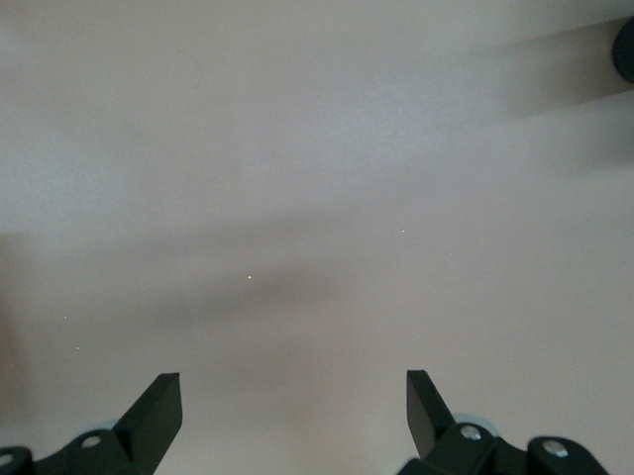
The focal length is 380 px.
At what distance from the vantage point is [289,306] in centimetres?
60.4

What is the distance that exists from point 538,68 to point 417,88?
16.9cm

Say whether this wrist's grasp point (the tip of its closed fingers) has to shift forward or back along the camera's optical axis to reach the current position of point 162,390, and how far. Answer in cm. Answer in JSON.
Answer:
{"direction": "back", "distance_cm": 2.8}

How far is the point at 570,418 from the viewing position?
618 millimetres

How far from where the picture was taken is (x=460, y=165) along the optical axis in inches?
21.98

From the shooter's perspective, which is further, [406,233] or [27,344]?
[27,344]

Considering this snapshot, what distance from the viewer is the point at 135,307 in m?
0.612

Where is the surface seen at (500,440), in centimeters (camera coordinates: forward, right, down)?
(10.7, 5.1, 5.7)

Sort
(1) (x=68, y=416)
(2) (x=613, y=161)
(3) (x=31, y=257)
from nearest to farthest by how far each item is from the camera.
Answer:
1. (2) (x=613, y=161)
2. (3) (x=31, y=257)
3. (1) (x=68, y=416)

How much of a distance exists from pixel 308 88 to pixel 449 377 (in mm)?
497

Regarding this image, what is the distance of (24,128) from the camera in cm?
56.9

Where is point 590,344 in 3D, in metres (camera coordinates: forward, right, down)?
(0.595, 0.426, 0.166)

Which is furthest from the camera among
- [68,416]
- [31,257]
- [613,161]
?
[68,416]

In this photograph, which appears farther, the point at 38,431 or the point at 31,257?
the point at 38,431

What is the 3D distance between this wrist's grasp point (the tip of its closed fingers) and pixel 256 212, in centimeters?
43.7

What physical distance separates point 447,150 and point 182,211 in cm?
40.5

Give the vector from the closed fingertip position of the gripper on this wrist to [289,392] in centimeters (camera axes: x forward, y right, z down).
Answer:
(46.4, -3.8, 19.2)

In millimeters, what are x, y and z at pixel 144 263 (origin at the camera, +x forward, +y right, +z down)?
(600, -276, 39)

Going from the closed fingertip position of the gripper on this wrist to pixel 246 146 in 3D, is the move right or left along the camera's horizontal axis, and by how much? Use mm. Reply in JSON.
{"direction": "left", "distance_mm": 97}

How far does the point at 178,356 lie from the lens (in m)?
0.624

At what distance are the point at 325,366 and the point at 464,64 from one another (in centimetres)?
49.8

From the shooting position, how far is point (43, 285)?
2.002 feet

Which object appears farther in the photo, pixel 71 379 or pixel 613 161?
pixel 71 379

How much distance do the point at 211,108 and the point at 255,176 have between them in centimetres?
11.7

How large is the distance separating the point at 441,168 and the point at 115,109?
0.488 m

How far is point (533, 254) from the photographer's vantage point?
57.5cm

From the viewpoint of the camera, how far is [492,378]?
0.611 meters
